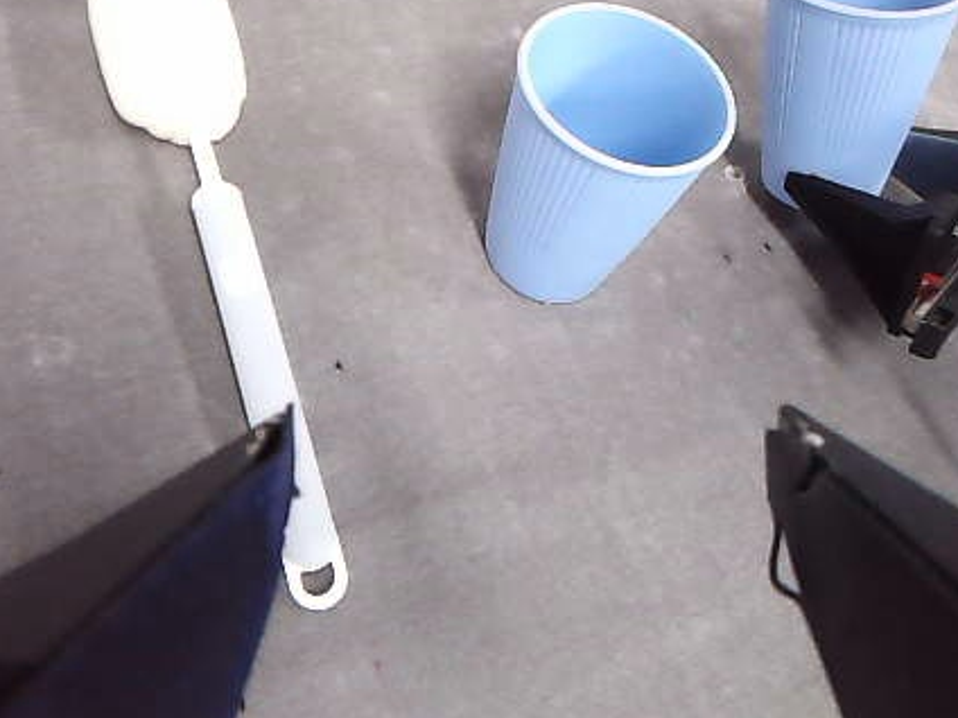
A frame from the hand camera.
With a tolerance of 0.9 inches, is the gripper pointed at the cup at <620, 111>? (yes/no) no
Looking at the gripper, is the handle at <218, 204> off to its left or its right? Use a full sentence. Relative to my fingers, the handle at <218, 204> is on my left.
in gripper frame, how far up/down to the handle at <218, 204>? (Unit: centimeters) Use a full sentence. In the end effector's frame, the vertical correction needed to align with the handle at <218, 204> is 5.6 centimeters down.
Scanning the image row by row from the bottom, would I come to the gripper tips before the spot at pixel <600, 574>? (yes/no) No.
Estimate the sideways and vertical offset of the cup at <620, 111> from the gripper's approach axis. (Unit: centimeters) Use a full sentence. In gripper coordinates, pointing the fingers straight at the cup at <620, 111> calls for a shift of 3.5 centimeters right and 3.1 centimeters down.
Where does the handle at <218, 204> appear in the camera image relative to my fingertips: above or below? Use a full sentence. The handle at <218, 204> appears above the fingertips in the camera image.
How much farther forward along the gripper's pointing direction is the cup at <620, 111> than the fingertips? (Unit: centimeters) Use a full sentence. Projected onto the approach axis, the distance from the fingertips to the cup at <620, 111> comes to 32.1 centimeters.
